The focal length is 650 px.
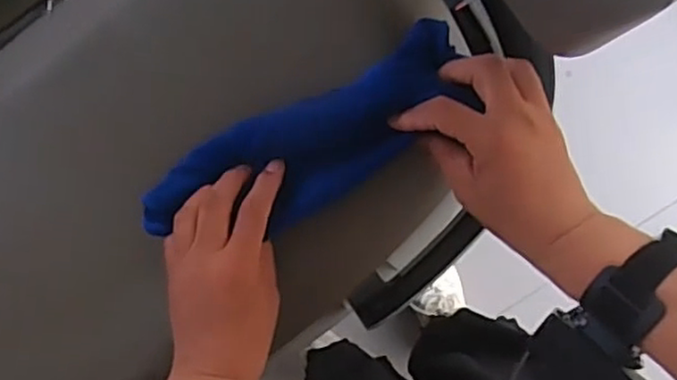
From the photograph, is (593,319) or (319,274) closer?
(593,319)

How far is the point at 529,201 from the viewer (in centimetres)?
38.9

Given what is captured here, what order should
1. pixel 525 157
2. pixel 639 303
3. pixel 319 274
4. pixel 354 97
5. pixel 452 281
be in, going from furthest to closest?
pixel 452 281, pixel 319 274, pixel 354 97, pixel 525 157, pixel 639 303

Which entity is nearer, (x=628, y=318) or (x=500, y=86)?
(x=628, y=318)

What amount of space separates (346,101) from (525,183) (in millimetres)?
126

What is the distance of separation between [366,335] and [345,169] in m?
0.84

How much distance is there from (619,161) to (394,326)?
584 millimetres

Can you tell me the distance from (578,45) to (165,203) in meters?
0.29

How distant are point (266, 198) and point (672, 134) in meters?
1.14

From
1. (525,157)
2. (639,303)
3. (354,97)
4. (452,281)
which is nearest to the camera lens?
(639,303)

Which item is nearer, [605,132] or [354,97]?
[354,97]

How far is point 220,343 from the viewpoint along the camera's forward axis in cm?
41.0

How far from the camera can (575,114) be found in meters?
1.35

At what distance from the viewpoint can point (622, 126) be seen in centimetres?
134.3

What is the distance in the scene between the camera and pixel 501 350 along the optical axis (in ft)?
2.76

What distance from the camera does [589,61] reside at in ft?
4.22

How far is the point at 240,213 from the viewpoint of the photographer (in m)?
0.43

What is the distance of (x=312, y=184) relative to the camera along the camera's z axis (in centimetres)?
44.5

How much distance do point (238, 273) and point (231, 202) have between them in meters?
0.05

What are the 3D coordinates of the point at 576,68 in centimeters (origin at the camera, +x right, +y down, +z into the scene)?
(46.2, -23.8, 128.4)

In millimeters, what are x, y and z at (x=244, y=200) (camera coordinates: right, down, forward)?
(-64, 7, 438)

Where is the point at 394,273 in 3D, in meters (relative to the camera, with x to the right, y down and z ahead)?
(0.047, 0.071, 0.568)

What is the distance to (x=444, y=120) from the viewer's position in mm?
398
